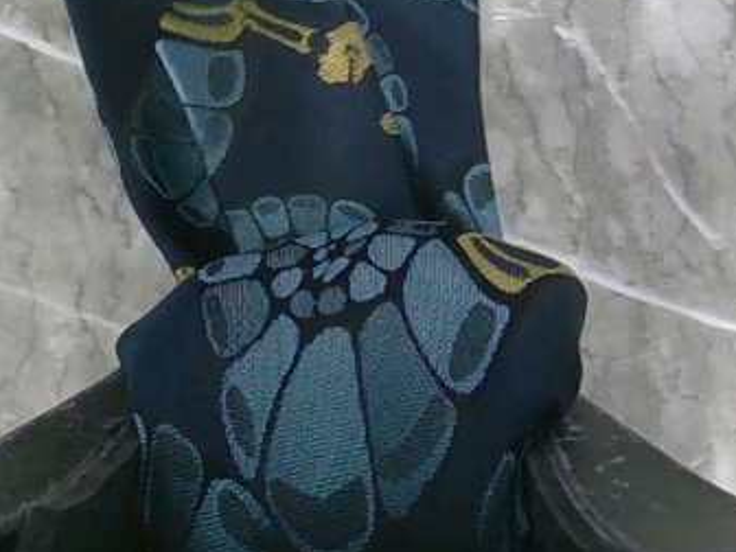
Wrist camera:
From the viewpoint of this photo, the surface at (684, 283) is 15.5 cm away.
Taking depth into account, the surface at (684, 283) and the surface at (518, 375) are 6.3 cm apart.
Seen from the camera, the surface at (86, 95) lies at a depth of 17.3 cm.
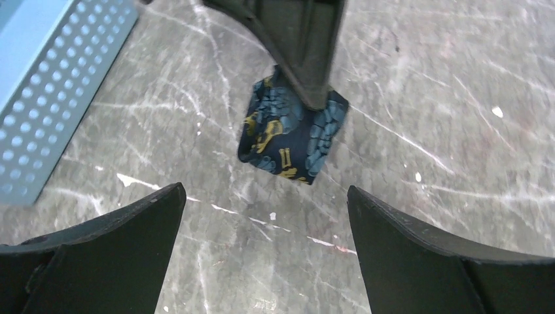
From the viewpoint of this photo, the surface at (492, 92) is 28.4 cm away.
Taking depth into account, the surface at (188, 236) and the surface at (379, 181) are 19.2 cm apart.
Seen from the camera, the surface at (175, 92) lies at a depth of 33.0 cm.
